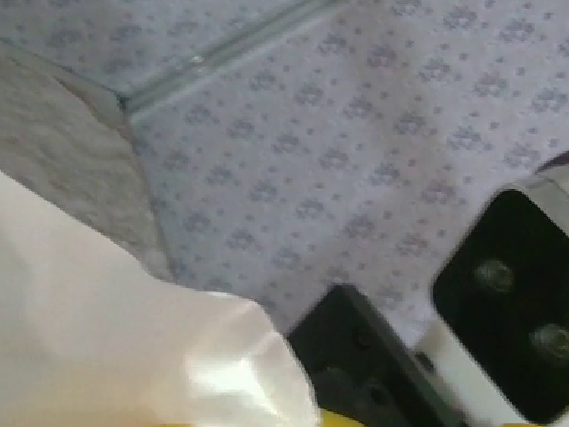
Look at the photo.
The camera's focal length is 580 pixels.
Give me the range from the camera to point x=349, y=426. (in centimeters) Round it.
12 centimeters

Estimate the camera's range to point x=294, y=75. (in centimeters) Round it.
95 centimeters

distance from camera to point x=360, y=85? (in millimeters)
907 millimeters

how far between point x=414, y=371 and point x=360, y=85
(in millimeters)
803 millimeters

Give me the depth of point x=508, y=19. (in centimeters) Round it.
83 centimeters

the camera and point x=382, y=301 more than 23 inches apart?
yes

